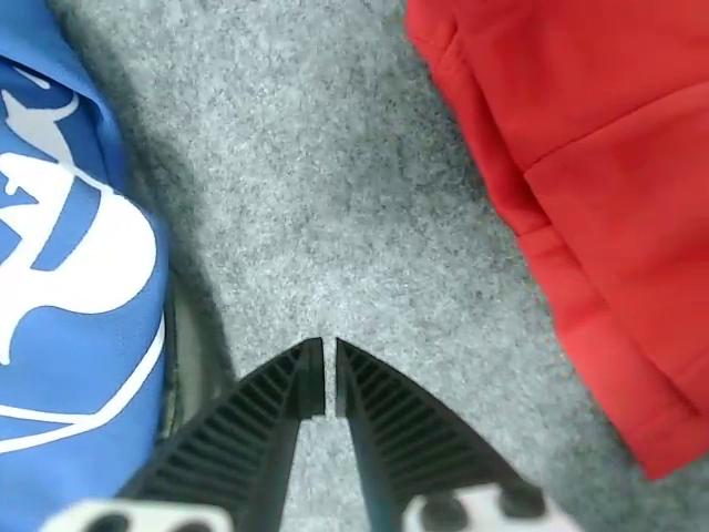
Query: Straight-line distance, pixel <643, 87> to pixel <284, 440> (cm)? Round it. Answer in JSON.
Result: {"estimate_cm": 13}
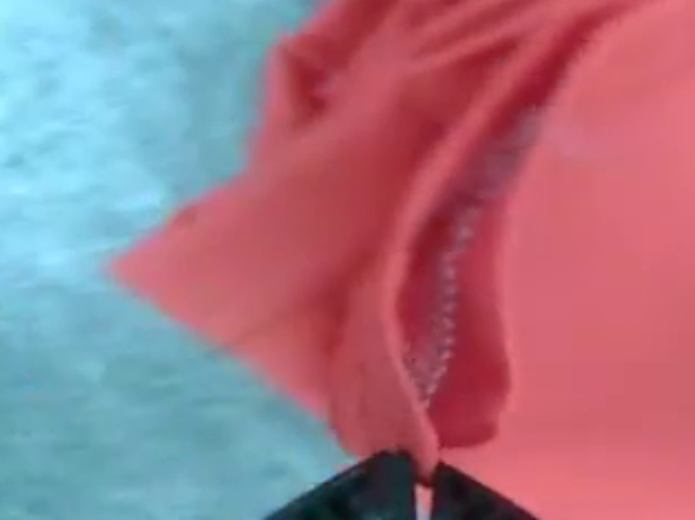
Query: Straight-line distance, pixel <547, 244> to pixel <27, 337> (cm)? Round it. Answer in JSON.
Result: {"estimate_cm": 9}
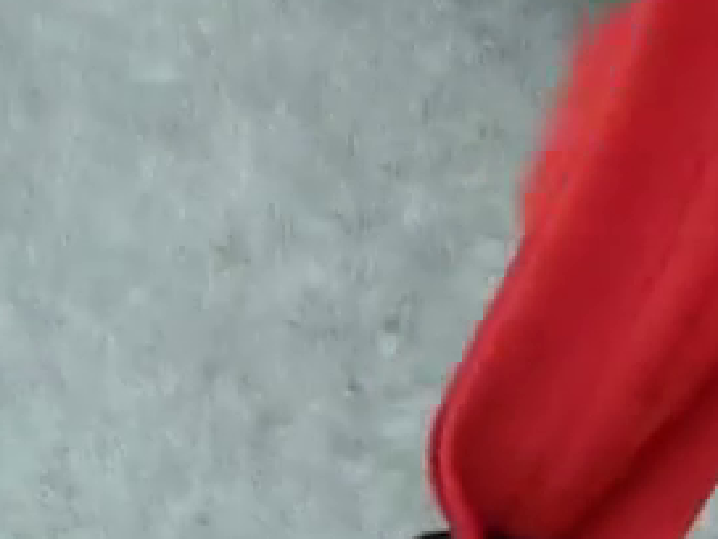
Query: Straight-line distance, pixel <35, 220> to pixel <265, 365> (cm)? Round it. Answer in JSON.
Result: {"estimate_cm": 8}
